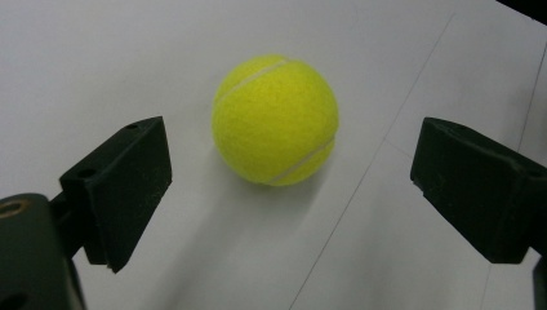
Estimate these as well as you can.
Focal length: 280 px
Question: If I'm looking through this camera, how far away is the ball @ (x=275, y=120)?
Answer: Roughly 0.117 metres.

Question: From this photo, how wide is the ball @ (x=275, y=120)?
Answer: Approximately 0.060 metres.

